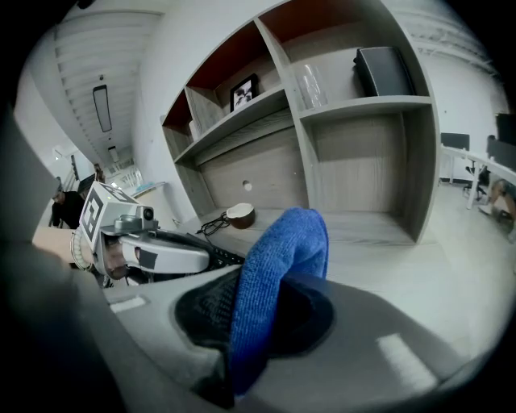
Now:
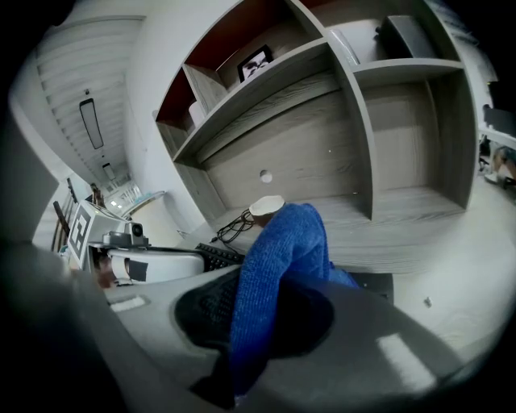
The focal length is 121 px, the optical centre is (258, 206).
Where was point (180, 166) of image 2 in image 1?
[179, 167]
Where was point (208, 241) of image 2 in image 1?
[194, 232]
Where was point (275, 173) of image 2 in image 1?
[254, 184]
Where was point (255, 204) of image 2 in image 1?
[231, 208]
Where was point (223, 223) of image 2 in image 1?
[209, 219]
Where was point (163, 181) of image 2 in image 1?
[164, 172]
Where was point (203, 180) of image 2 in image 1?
[198, 180]
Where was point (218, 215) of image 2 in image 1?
[207, 212]
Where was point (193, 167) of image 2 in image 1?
[191, 169]
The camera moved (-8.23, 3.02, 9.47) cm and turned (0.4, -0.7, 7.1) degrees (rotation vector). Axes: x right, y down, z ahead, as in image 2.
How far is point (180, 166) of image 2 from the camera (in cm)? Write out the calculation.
Match in image 1: (179, 167)
Lens distortion: too large to triangulate
Depth by eye ≈ 47.6 cm
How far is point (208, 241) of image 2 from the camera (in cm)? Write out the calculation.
Match in image 1: (194, 232)
Lens distortion: too large to triangulate
Depth by eye ≈ 41.1 cm
